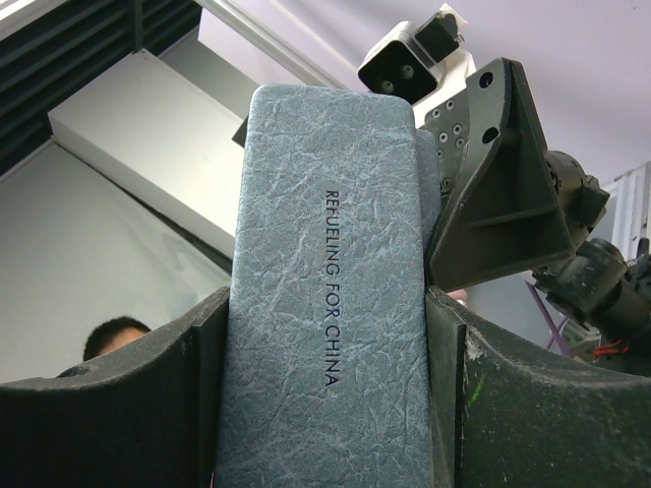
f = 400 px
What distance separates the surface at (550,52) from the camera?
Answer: 56.4 cm
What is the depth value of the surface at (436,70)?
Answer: 24.0 cm
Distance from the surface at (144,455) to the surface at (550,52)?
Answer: 68.1 cm
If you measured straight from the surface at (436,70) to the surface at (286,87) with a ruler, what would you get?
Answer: 13.3 cm
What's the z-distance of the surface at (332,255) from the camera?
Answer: 13.4 cm
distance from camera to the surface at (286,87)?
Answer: 14.6 cm
